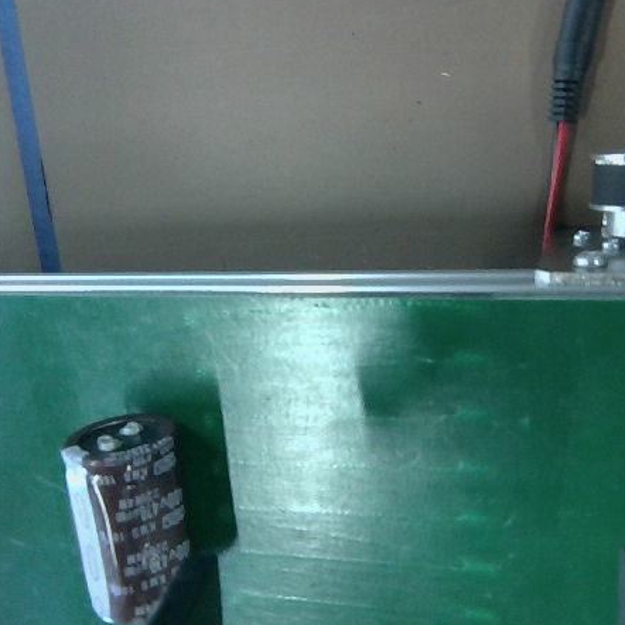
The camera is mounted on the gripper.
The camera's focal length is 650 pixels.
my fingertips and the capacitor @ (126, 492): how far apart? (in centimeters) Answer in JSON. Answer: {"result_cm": 8.0}
